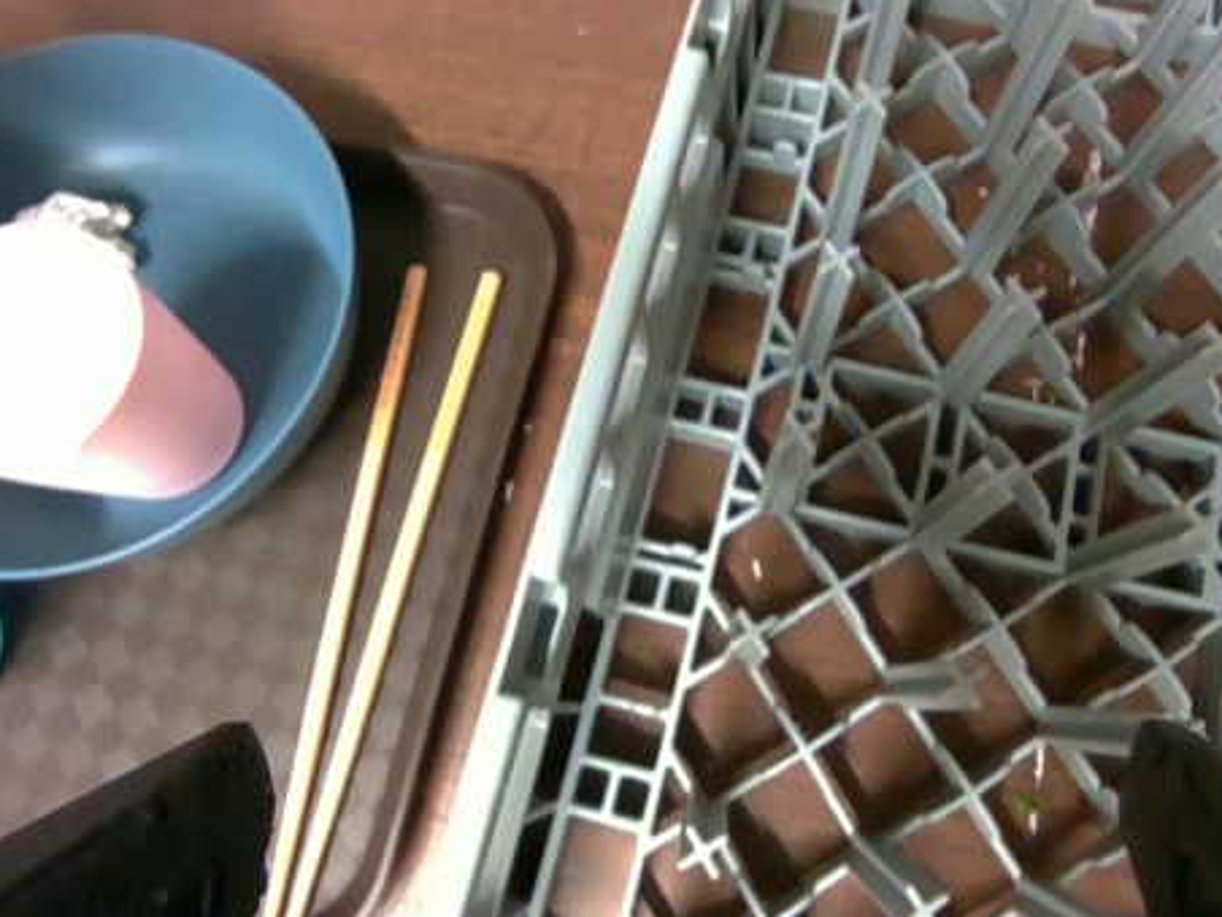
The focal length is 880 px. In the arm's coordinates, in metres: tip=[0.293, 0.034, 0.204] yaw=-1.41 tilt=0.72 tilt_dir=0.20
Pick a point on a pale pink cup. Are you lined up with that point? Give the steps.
Pale pink cup: at (47, 382)
Going straight down, the gripper lands at: (702, 754)
Error right in the picture: about -0.181 m
Error up in the picture: about 0.100 m
Picture right, in the arm's axes = (cos(yaw), sin(yaw)) = (cos(-1.41), sin(-1.41)) = (0.160, -0.987)
Picture up, in the arm's axes = (-sin(yaw), cos(yaw)) = (0.987, 0.160)
Move = error right * picture right + error up * picture up = -0.181 * (0.160, -0.987) + 0.100 * (0.987, 0.160) = (0.070, 0.195) m
Goal = tip + move = (0.293, 0.034) + (0.070, 0.195) = (0.363, 0.229) m
Distance to move = sqrt(0.070^2 + 0.195^2) = 0.207 m
Lined up (within 0.02 m)? 0.207 >= 0.02, so no
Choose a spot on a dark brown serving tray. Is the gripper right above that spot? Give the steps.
Dark brown serving tray: at (160, 645)
Going straight down, the gripper lands at: (702, 754)
Error right in the picture: about -0.195 m
Error up in the picture: about 0.037 m
Picture right, in the arm's axes = (cos(yaw), sin(yaw)) = (cos(-1.41), sin(-1.41)) = (0.160, -0.987)
Picture up, in the arm's axes = (-sin(yaw), cos(yaw)) = (0.987, 0.160)
Move = error right * picture right + error up * picture up = -0.195 * (0.160, -0.987) + 0.037 * (0.987, 0.160) = (0.005, 0.198) m
Goal = tip + move = (0.293, 0.034) + (0.005, 0.198) = (0.298, 0.232) m
Distance to move = sqrt(0.005^2 + 0.198^2) = 0.198 m
Lined up (within 0.02 m)? 0.198 >= 0.02, so no
